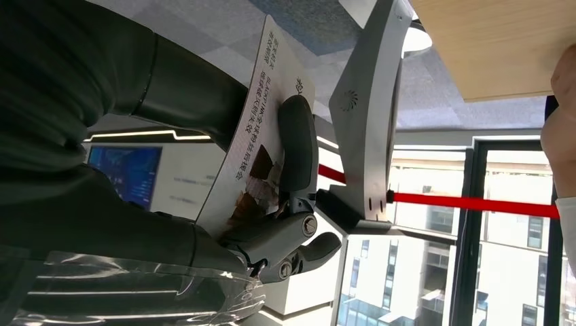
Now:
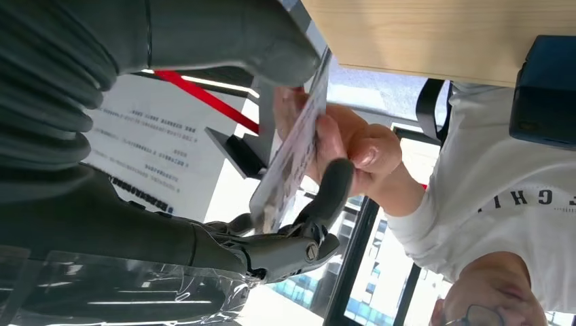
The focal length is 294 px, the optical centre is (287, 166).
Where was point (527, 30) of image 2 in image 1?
out of view
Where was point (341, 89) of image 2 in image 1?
[407, 114]
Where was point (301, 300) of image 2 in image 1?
out of view
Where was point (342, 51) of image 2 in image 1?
[475, 85]
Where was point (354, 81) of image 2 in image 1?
[422, 103]
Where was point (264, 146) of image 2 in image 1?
[354, 194]
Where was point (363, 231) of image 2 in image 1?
[468, 264]
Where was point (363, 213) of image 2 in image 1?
[463, 243]
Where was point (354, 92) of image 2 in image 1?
[422, 113]
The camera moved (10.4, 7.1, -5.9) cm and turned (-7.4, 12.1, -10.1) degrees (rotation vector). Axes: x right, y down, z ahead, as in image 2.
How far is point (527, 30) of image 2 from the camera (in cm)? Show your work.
In image 1: out of view, so can't triangulate
Depth by eye ≈ 33.6 cm
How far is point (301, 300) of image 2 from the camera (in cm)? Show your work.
In image 1: out of view, so can't triangulate
Depth by eye ≈ 348.4 cm
